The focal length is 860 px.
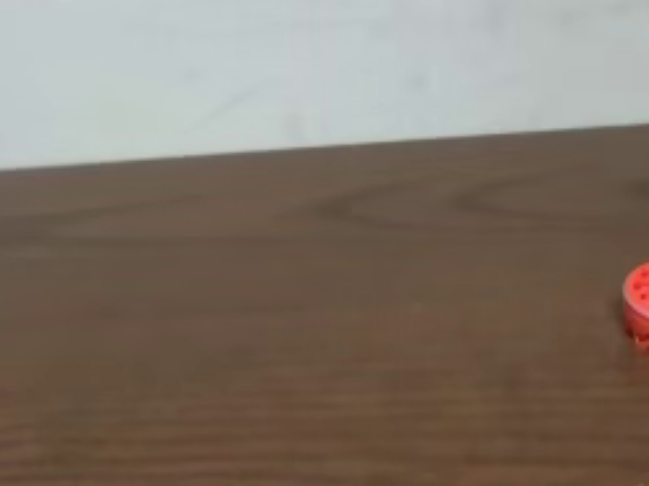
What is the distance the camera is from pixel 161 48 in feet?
1.930

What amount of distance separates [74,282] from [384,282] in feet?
0.567

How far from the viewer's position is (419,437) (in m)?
0.347

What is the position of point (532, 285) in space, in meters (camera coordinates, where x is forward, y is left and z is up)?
(0.432, -0.108, -0.022)

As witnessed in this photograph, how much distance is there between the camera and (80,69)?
0.600 m

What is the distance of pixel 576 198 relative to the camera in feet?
1.663

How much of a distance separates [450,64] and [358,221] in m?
0.142

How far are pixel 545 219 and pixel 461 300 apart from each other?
9.6 cm

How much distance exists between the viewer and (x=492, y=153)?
1.877 feet

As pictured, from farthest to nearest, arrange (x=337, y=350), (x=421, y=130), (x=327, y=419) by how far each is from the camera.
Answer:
(x=421, y=130) → (x=337, y=350) → (x=327, y=419)

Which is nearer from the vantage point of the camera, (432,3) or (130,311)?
(130,311)

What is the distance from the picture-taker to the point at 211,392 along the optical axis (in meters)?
0.392

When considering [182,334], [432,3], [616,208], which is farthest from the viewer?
[432,3]

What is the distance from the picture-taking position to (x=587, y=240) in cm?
46.4

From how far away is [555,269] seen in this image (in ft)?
1.456

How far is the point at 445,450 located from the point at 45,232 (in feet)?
1.037

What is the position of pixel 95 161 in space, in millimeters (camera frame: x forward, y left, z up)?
(633, 158, 57)

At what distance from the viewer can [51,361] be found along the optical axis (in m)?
0.430

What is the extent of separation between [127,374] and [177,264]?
0.318 ft

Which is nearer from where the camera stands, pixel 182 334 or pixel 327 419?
pixel 327 419

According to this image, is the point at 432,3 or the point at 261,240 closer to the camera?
the point at 261,240

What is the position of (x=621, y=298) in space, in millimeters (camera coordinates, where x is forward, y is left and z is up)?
(413, -149, -28)

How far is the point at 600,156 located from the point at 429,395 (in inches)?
10.31
